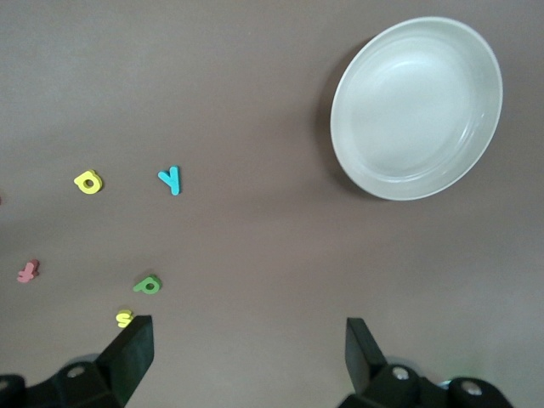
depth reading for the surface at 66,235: 40.8 cm.
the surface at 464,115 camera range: 38.8 cm.
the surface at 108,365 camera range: 11.2 cm.
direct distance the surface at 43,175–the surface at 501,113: 55.0 cm.
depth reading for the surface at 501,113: 39.7 cm.
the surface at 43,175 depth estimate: 37.7 cm.
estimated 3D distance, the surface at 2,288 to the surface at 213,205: 30.1 cm.
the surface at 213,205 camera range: 40.9 cm.
